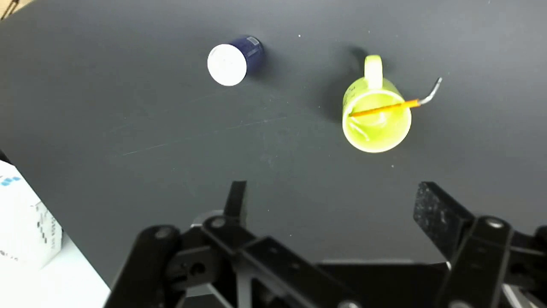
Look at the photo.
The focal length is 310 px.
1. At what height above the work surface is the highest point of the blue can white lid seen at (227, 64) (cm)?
~10.7 centimeters.
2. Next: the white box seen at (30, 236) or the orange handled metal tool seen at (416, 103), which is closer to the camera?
The orange handled metal tool.
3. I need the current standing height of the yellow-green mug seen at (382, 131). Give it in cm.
~9.7 centimeters.
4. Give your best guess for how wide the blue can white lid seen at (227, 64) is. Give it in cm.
~5.2 centimeters.
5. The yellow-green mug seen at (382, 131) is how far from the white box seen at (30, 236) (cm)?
~113.0 centimeters.
